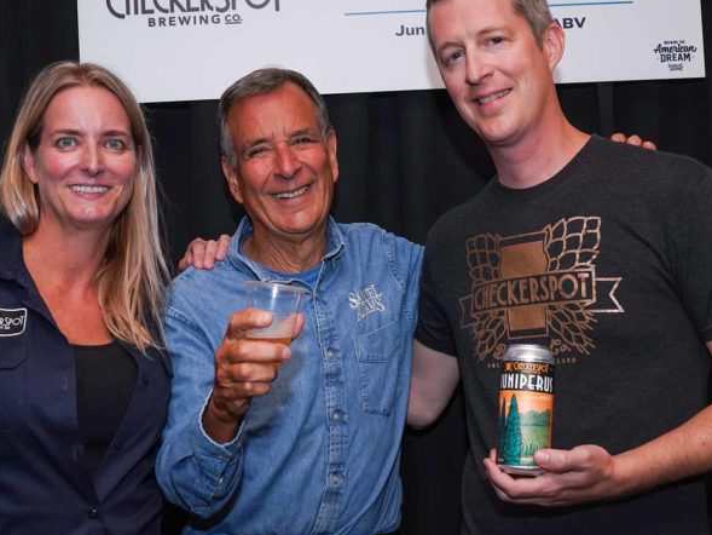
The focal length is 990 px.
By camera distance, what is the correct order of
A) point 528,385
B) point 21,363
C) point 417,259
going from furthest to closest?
point 417,259 > point 21,363 > point 528,385

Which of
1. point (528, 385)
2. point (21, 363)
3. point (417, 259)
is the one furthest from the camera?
point (417, 259)

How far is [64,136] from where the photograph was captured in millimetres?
1969

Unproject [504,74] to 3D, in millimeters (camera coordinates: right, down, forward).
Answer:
(281, -365, 1867)

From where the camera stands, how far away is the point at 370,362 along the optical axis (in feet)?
6.92

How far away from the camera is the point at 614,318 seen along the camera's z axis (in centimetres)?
178

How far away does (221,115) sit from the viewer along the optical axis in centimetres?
224

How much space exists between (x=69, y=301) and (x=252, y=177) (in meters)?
0.46

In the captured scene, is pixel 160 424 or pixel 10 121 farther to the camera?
pixel 10 121

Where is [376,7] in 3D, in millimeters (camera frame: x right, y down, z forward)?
(51, -644, 2438)

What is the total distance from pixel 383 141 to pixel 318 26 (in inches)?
13.9

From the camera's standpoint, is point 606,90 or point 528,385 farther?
point 606,90

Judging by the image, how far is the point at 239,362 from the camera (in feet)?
5.07

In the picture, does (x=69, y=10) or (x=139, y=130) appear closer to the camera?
(x=139, y=130)

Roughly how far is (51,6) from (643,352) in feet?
5.53

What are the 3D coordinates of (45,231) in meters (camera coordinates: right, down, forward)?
(-0.64, -0.07, 2.03)

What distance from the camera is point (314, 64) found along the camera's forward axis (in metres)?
2.43

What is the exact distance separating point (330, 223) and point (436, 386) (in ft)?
1.43

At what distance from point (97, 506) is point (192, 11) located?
4.01 feet

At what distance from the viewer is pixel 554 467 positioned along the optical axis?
1.56 metres

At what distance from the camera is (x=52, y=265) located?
2.01 metres

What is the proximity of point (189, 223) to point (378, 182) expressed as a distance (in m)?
0.51

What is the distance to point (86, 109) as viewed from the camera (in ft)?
6.51
